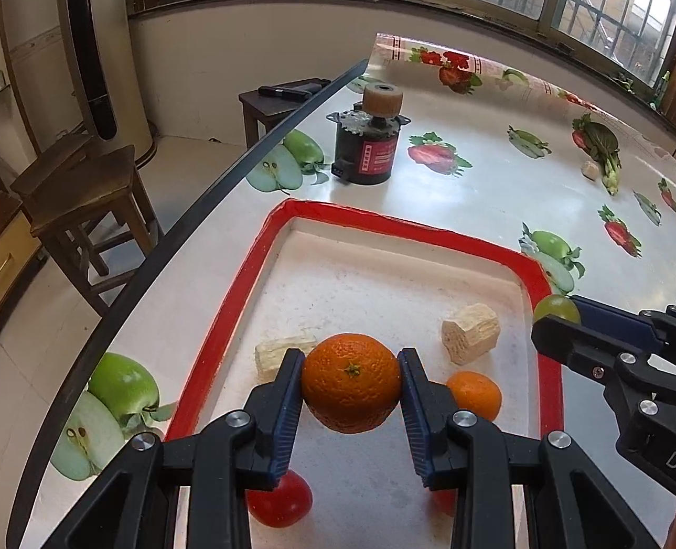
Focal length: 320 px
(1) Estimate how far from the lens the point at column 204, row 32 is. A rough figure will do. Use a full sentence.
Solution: The range from the camera to the point at column 204, row 32 is 113 cm.
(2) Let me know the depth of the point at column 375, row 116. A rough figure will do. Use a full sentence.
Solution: From the viewpoint of this photo, the point at column 375, row 116 is 25 cm away.
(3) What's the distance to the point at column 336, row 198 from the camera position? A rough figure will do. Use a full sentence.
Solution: The camera is separated from the point at column 336, row 198 by 28 cm.
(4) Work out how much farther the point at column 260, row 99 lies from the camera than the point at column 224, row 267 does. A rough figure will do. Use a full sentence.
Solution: The additional distance from the camera to the point at column 260, row 99, beyond the point at column 224, row 267, is 80 cm.
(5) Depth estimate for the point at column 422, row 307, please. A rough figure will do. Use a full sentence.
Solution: Looking through the camera, the point at column 422, row 307 is about 21 cm away.
